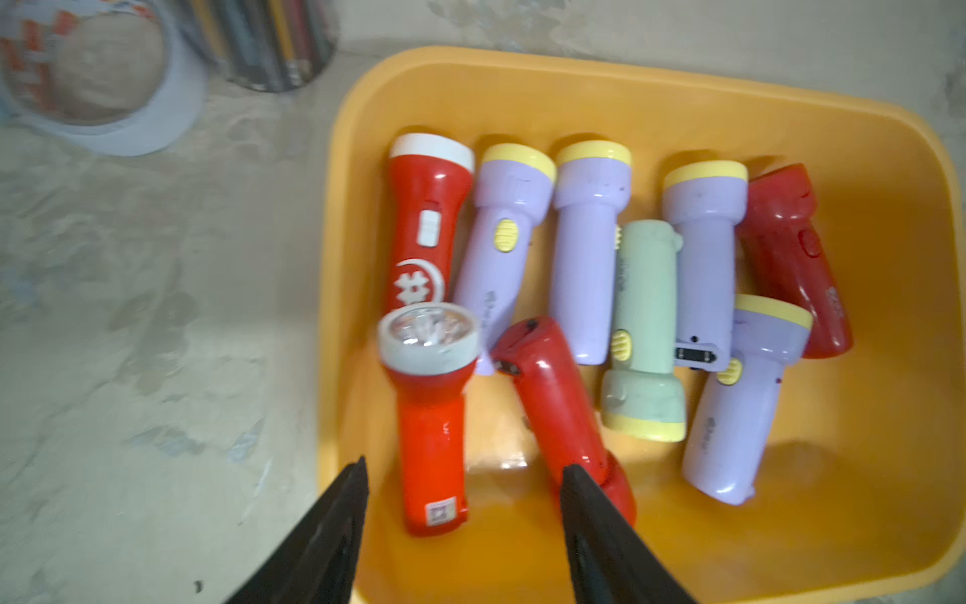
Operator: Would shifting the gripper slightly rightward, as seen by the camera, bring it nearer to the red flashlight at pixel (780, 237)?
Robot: yes
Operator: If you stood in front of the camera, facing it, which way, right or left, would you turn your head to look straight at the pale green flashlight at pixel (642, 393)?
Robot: left
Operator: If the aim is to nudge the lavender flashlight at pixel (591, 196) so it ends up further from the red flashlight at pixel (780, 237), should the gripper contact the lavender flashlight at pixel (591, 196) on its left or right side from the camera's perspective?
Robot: right
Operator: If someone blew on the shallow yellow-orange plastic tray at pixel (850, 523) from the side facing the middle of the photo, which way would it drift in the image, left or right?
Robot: right
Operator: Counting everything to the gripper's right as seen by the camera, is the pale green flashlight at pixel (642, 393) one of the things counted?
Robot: yes
